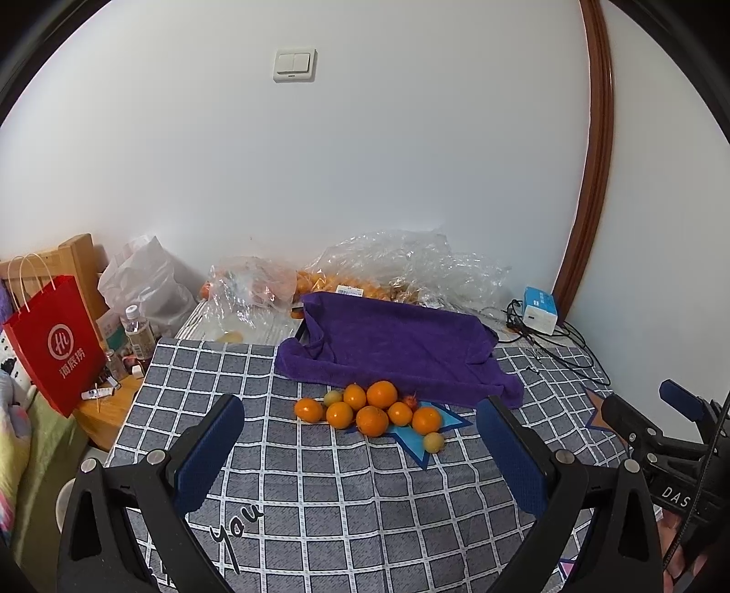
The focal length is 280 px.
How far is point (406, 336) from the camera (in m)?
0.507
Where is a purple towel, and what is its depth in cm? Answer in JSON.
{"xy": [434, 355], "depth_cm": 46.9}
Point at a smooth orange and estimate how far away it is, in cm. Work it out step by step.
Position in the image: (371, 421)
Edges: (355, 416), (387, 426)
Size in the image = √((387 - 355)² + (426 - 416)²) = 34 px
Real size ≈ 4.0 cm
Depth = focal length · real size / size in the image = 280 · 4.0 / 34 = 32.9 cm
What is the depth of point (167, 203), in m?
0.540
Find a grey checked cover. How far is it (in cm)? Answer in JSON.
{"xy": [351, 513], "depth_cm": 23.5}
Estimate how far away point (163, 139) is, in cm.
45.1
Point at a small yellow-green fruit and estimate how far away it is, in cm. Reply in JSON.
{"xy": [432, 441], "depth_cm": 30.7}
